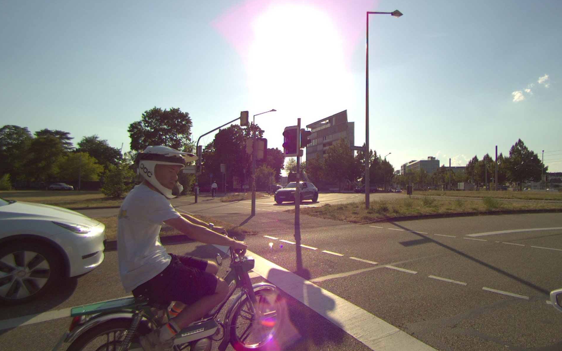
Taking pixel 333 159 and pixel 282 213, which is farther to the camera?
pixel 333 159

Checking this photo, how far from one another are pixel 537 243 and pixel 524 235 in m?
0.92

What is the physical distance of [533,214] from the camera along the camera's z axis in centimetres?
1280

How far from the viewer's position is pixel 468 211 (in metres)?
13.2

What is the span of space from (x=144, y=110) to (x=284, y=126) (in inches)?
2701

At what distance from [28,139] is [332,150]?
74220mm

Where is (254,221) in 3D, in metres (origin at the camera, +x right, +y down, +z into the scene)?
(-0.88, 1.51, 9.91)

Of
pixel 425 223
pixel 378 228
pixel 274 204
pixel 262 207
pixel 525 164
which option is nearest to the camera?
pixel 378 228

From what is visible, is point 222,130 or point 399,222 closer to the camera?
point 399,222

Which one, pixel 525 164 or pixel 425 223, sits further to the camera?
pixel 525 164

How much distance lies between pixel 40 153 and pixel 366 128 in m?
80.9

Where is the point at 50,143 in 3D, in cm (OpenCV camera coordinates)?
(-5397, -719, 6837)

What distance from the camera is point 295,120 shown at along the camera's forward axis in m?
9.88

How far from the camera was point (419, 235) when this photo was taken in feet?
25.3

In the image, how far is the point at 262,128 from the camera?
68935 millimetres

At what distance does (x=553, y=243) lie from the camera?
6844 mm

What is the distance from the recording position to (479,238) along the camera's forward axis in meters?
7.37

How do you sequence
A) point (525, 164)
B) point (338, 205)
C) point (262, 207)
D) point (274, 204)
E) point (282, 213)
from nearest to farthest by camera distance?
point (282, 213) < point (338, 205) < point (262, 207) < point (274, 204) < point (525, 164)

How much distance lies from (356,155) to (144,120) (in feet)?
172

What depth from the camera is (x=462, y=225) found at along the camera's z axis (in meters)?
9.30

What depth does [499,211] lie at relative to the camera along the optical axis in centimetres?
1373

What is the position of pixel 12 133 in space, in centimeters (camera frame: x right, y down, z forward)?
(-6602, -1004, 7192)

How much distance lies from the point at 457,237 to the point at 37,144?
8745cm
